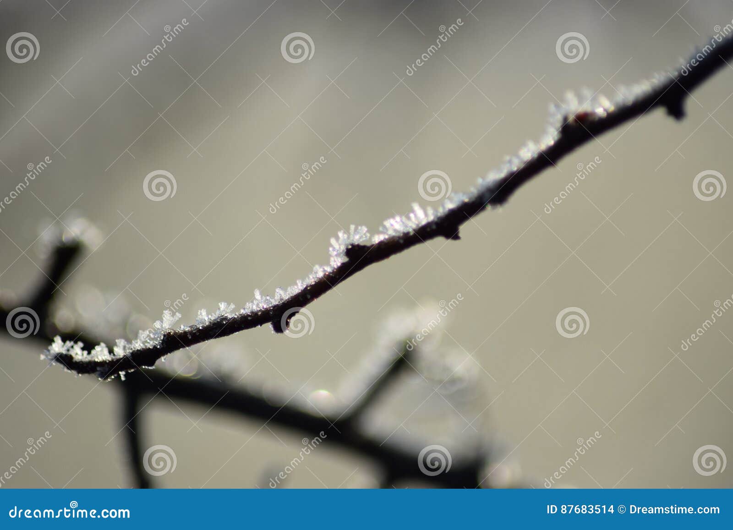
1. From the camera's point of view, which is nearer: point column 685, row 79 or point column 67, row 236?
The nearer one is point column 685, row 79.
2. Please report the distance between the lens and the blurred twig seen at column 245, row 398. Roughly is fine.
About 4 inches from the camera.
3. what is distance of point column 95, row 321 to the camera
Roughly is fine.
4 inches.
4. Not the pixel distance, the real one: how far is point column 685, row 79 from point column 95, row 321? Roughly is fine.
That's roughly 4 inches.
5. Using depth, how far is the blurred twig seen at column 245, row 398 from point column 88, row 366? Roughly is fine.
It comes to 2 inches.
